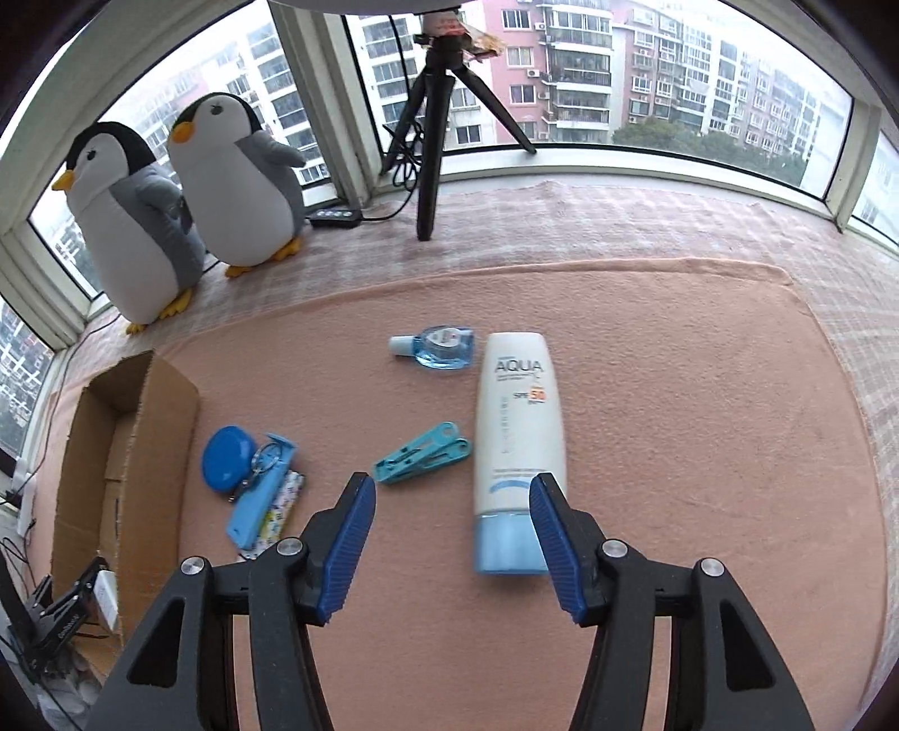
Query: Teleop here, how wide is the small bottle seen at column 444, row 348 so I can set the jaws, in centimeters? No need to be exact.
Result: 3
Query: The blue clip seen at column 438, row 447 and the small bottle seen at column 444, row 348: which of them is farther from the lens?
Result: small bottle
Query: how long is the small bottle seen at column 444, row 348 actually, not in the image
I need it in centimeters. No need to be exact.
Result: 6
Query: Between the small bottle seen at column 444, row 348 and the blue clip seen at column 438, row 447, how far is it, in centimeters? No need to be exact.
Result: 7
